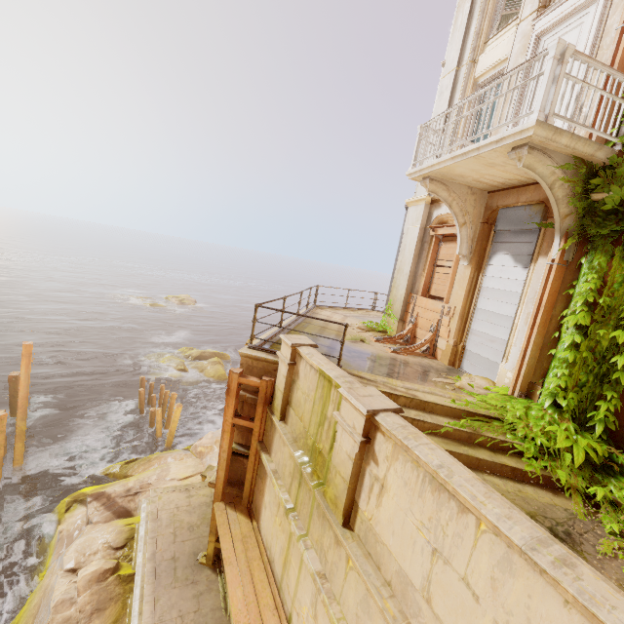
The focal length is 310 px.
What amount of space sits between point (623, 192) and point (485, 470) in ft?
15.9

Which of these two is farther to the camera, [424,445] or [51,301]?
[51,301]

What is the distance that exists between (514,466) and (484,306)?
4.12 m

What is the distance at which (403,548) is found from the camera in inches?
119

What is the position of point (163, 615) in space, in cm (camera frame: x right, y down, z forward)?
(-290, 593, 609)

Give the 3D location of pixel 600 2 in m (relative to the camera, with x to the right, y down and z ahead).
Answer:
(5.36, -5.76, 5.81)

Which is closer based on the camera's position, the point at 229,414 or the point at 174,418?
the point at 229,414

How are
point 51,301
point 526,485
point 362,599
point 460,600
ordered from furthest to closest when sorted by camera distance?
point 51,301, point 526,485, point 362,599, point 460,600

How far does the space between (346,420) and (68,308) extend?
149 ft

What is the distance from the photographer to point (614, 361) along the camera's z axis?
16.9 ft

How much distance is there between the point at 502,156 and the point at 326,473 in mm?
6179

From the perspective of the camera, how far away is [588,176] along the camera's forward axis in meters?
5.27

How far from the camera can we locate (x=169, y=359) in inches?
992

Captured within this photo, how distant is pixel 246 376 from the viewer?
648cm

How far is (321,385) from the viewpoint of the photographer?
15.7 feet

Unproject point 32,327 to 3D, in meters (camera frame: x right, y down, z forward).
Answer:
(-26.90, 1.46, 30.05)

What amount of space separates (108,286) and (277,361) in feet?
199

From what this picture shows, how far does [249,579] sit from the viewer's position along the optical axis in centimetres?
531

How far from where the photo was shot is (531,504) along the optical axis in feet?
13.9

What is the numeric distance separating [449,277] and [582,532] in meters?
6.23

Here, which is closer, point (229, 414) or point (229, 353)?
point (229, 414)

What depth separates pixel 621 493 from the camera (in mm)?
4434

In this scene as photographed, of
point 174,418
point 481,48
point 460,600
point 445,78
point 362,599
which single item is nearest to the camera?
point 460,600
